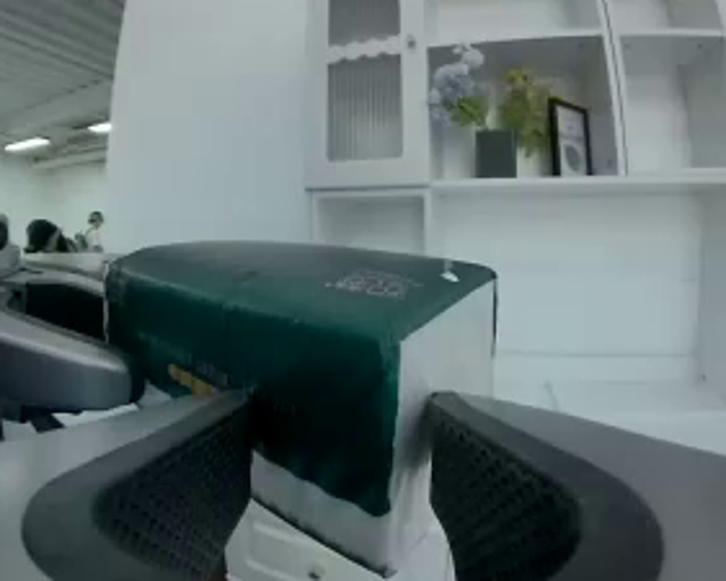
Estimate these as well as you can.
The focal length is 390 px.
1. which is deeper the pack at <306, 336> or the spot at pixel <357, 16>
The spot at pixel <357, 16>.
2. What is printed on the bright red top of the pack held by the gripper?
The top is dark green, not red.
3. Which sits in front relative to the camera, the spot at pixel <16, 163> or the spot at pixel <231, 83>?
The spot at pixel <231, 83>.
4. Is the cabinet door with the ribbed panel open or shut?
Shut.
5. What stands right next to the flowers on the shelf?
A black-edged picture frame.
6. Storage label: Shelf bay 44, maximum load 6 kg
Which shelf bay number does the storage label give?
The label gives shelf bay 44.
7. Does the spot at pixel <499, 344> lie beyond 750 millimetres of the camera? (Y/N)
Y.
